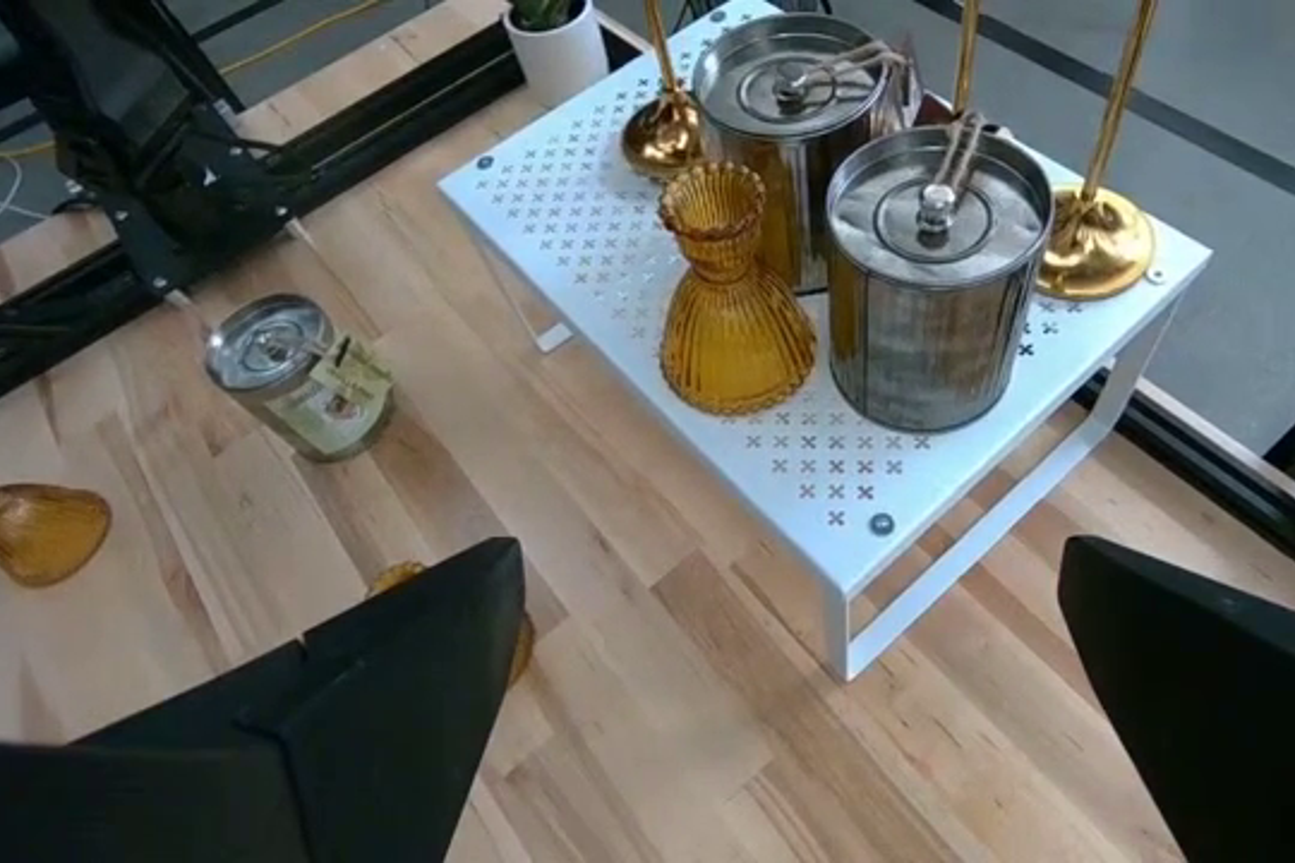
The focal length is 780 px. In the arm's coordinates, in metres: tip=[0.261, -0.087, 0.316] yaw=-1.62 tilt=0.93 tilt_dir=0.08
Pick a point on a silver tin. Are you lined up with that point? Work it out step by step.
Silver tin: at (929, 288)
Going straight down, the gripper lands at: (867, 819)
Gap right in the image ≈ 0.037 m
Gap up in the image ≈ 0.127 m
Image right, in the arm's axes = (cos(yaw), sin(yaw)) = (cos(-1.62), sin(-1.62)) = (-0.049, -0.999)
Image up, in the arm's axes = (-sin(yaw), cos(yaw)) = (0.999, -0.049)
Move = gap right × image right + gap up × image up = 0.037 × (-0.049, -0.999) + 0.127 × (0.999, -0.049) = (0.125, -0.043) m
Target = tip + move = (0.261, -0.087) + (0.125, -0.043) = (0.386, -0.130) m
Length of the move = √(0.125² + (-0.043)²) = 0.132 m
Lined up (within 0.02 m)? 0.132 ≥ 0.02, so no
